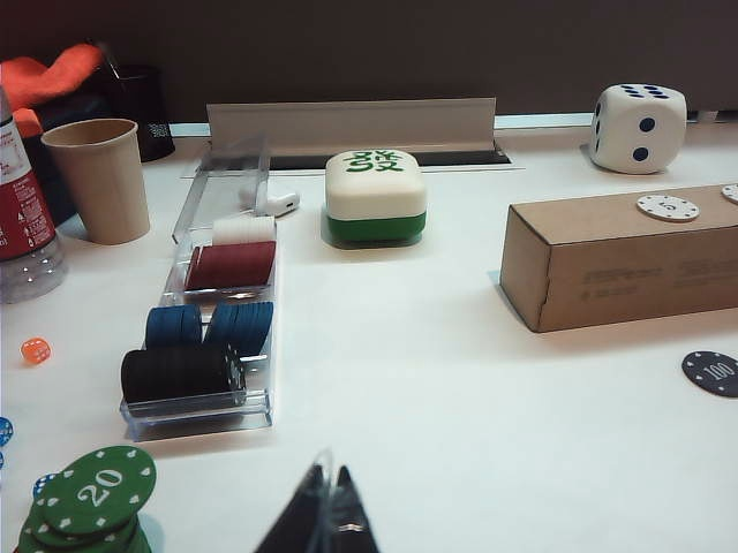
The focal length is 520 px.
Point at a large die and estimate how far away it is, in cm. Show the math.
Location: (639, 121)
Edges: (632, 172), (643, 84)
Size in the image = sqrt((643 - 632)^2 + (172 - 84)^2) = 89 px
True size: about 10.0 cm
Distance from the camera = focal length * true size / size in the image = 520 * 10.0 / 89 = 58.4 cm
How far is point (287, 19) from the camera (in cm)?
63.8
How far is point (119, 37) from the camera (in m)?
0.641
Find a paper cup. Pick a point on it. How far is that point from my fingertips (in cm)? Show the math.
Where the fingertips would meet: at (327, 487), depth: about 9.5 cm
Paper cup: at (96, 150), depth: about 41.9 cm
Ahead = object depth - fingertip depth = 41.9 - 9.5 = 32.4 cm
Right of the fingertips: about -21.6 cm
Down from the fingertips: about -14.0 cm
Distance = sqrt(ahead^2 + right^2 + down^2) = sqrt(32.4^2 + (-21.6)^2 + (-14.0)^2) = 41.4 cm
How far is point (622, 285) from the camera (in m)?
0.346
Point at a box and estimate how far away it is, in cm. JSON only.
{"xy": [588, 262], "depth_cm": 33.2}
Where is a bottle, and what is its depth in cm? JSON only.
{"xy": [31, 254], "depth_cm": 38.5}
